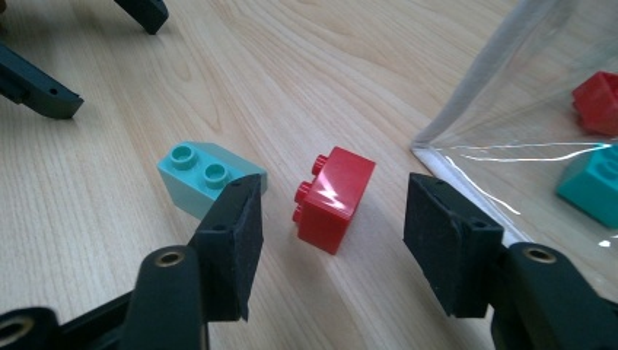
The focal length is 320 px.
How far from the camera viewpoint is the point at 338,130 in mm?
185

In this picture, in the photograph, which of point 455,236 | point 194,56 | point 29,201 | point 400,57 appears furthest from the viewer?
point 400,57

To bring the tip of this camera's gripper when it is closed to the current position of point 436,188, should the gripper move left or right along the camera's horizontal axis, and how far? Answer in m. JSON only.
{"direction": "right", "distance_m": 0.027}

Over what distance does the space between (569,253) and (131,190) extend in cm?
21.0

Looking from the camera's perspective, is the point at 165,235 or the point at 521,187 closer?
the point at 165,235

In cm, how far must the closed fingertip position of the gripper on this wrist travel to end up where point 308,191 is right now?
1.3

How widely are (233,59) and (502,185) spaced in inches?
7.18

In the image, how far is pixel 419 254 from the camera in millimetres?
94

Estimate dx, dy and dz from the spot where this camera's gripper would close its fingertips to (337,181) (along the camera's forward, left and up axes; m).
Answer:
(0.011, -0.002, 0.004)

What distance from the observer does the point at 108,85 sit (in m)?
0.188

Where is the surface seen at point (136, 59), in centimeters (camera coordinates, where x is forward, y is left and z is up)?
(20.5, 11.2, 7.5)

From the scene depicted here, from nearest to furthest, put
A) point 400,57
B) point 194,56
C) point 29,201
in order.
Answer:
point 29,201 → point 194,56 → point 400,57

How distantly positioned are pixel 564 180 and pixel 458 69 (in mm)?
107

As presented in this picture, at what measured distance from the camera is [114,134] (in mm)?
166

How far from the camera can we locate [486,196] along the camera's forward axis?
165 millimetres

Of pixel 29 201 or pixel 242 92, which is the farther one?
pixel 242 92

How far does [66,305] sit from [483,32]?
33.2 cm

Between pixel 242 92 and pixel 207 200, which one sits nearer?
pixel 207 200

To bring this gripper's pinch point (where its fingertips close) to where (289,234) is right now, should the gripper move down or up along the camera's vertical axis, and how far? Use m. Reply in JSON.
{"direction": "down", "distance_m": 0.020}

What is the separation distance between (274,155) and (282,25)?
0.131 m

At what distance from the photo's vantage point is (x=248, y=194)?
0.283ft

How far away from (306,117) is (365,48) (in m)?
0.090

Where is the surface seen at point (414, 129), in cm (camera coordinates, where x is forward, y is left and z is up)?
(19.1, -6.4, 2.8)

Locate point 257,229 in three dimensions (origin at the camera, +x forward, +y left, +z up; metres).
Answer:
(0.091, 0.015, -0.016)

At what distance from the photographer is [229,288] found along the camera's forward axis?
70 millimetres

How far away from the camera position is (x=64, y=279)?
0.122 meters

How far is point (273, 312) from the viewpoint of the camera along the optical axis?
123 millimetres
